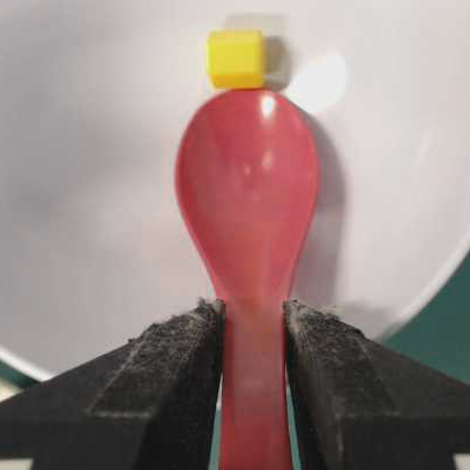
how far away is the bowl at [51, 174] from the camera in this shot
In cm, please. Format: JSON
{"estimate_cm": 20.3}
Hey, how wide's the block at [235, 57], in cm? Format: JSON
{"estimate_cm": 1.4}
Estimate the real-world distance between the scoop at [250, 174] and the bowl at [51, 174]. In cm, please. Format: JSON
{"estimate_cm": 5.5}
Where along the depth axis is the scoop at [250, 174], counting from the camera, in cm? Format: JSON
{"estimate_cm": 19.2}
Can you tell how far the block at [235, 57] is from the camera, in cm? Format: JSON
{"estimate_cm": 19.4}
